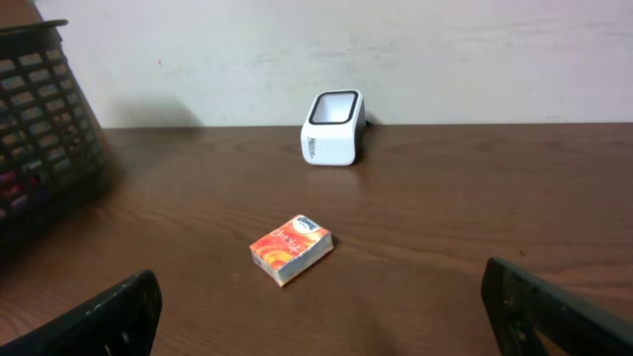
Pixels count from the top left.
Estimate the distance between the camera and the orange box at (287, 251).
Maybe 322 mm.
In which lateral direction, left or right, does the orange box at (287, 251) sit relative to the gripper?
I'd say left.
